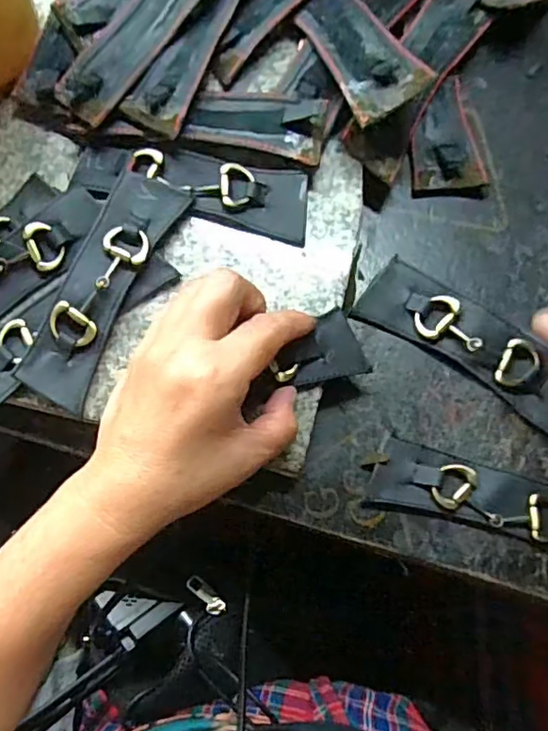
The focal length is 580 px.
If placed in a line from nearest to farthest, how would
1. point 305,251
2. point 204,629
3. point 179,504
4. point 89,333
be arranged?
point 179,504 → point 89,333 → point 305,251 → point 204,629

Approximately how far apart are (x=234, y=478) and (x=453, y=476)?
0.414 ft

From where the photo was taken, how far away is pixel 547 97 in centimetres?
40.1

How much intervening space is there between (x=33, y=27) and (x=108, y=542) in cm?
29.6

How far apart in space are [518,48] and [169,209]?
23.6cm

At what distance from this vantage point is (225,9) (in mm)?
363

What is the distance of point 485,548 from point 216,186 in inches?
9.75

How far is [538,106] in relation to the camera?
399 millimetres

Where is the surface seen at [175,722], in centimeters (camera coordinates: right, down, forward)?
(-6.7, 24.5, 36.1)

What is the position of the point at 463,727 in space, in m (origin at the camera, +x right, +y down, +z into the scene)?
(0.143, 0.274, 0.422)

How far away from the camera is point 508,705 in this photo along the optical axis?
0.465m

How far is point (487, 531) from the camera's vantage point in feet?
1.058

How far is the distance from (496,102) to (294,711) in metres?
0.403

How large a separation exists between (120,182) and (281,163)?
8.9 cm

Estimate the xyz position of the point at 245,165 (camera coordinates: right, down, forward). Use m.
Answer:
(-0.019, -0.107, 0.347)

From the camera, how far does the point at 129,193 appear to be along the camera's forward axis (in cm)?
33.4

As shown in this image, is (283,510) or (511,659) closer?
(283,510)

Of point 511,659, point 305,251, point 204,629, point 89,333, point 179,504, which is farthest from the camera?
point 511,659

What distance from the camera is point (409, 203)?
0.381m

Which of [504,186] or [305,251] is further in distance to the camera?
[504,186]

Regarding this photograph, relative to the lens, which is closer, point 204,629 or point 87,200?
point 87,200

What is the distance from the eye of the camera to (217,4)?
0.365 meters

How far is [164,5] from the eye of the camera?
14.26 inches
